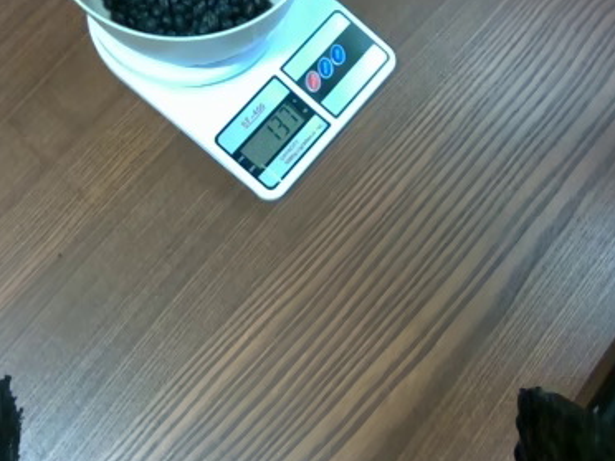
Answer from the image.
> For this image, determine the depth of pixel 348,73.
Approximately 39.8 cm.
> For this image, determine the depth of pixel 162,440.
Approximately 35.4 cm.
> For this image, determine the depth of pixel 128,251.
Approximately 37.5 cm.
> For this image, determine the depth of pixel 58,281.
Approximately 36.5 cm.
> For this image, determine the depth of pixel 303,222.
Approximately 39.2 cm.
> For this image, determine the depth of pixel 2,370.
Approximately 35.0 cm.
